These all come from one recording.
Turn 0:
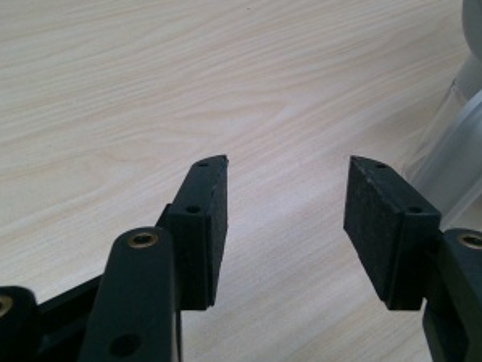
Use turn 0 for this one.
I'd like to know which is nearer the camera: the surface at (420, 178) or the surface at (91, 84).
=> the surface at (420, 178)
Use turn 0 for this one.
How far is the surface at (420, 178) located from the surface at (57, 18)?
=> 12.1in
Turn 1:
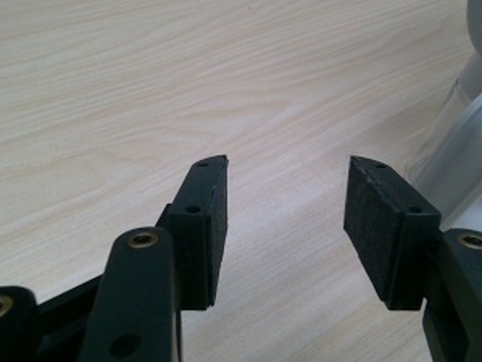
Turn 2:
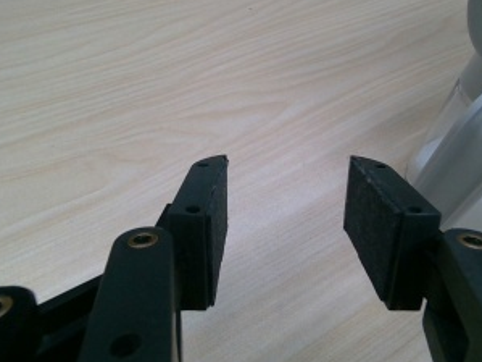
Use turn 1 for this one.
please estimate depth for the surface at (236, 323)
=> 5.9in
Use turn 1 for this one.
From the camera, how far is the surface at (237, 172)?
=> 7.9in
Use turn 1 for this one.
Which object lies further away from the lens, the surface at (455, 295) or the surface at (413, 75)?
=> the surface at (413, 75)
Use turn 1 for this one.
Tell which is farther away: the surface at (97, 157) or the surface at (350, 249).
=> the surface at (97, 157)
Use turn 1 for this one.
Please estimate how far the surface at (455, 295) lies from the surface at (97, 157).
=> 7.5in
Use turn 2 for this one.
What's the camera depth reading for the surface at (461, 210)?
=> 5.1in
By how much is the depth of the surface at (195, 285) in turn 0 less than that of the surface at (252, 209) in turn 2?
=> 4.1in
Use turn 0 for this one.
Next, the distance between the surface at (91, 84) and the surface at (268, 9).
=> 6.8in
